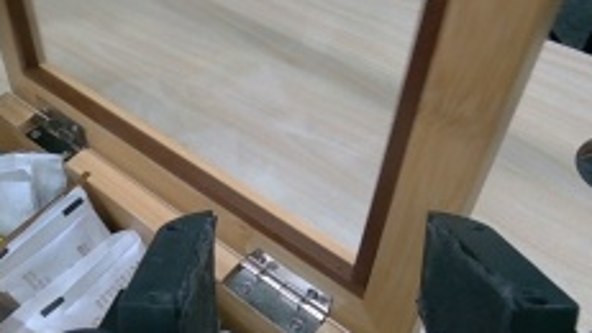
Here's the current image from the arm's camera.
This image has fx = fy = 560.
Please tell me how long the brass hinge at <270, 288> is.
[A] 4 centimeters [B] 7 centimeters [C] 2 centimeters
[A]

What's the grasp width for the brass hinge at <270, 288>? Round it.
2 centimeters

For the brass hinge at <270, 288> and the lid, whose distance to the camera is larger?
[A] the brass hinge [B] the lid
[B]

